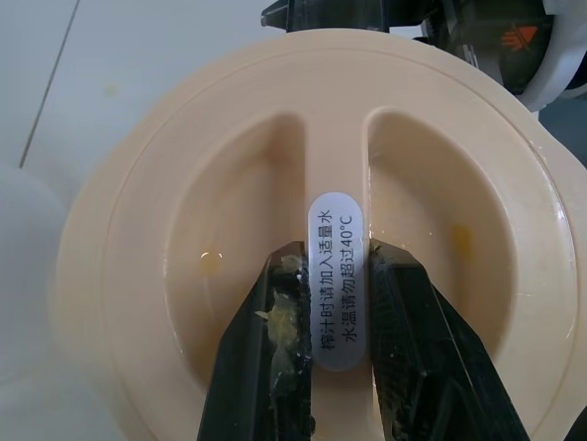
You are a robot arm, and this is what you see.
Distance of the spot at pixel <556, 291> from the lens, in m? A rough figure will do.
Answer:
Roughly 0.09 m from the viewpoint.
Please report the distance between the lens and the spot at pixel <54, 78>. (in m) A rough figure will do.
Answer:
It's about 0.29 m away.
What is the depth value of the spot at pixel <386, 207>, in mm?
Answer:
Somewhere near 113 mm.
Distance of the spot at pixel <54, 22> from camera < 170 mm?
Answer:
no
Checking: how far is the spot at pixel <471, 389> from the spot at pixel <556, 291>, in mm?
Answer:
Roughly 50 mm in a straight line.
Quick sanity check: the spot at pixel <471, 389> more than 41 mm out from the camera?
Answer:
yes
